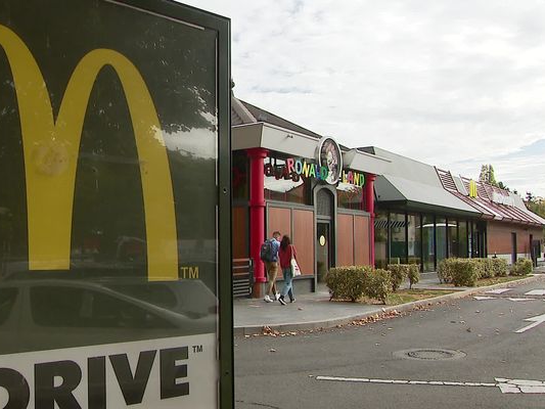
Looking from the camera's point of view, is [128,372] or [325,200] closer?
[128,372]

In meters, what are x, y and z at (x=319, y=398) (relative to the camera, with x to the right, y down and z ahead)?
(0.50, 2.07, 6.30)

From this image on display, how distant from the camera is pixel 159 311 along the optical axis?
6.05ft

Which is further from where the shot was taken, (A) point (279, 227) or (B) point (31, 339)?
(A) point (279, 227)

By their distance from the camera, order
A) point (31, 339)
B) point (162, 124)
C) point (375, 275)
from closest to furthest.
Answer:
point (31, 339) < point (162, 124) < point (375, 275)

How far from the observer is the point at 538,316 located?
13.3 meters

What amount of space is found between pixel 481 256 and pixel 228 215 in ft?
116

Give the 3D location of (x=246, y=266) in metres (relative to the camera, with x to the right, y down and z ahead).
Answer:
(-0.66, 1.59, 15.16)

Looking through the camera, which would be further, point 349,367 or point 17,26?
point 349,367

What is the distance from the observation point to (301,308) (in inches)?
524

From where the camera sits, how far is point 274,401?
6154 millimetres

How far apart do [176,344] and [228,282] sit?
282mm

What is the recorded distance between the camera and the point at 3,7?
1.57 m

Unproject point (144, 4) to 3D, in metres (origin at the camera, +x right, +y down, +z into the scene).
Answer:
(-0.40, -0.63, 1.85)

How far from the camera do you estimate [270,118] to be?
20.2 metres

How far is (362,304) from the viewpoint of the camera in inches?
555

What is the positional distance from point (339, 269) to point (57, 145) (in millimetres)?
13303

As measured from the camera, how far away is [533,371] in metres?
7.67

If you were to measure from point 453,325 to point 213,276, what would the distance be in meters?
10.7

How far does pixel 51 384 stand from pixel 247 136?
13729mm

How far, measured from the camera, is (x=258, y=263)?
15402 millimetres

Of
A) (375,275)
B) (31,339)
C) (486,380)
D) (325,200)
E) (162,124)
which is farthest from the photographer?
(325,200)

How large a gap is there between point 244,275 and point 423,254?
1461 centimetres
